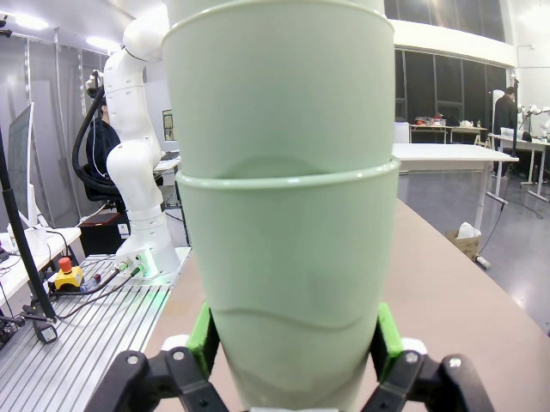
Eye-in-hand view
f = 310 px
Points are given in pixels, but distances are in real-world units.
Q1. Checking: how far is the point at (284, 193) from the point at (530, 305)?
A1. 2.27m

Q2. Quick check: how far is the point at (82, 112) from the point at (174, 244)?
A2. 2.84m

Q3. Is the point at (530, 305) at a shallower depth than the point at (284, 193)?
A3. nope

